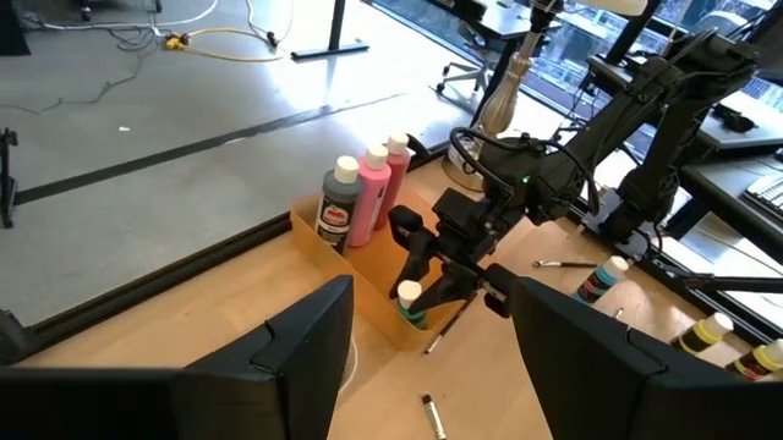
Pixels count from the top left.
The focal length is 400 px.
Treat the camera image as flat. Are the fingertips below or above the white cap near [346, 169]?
Below
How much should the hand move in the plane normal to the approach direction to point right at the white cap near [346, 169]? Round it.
Left by 0.07 m, then down by 0.04 m
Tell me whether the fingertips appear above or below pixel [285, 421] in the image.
Above
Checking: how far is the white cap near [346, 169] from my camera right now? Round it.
0.47 m
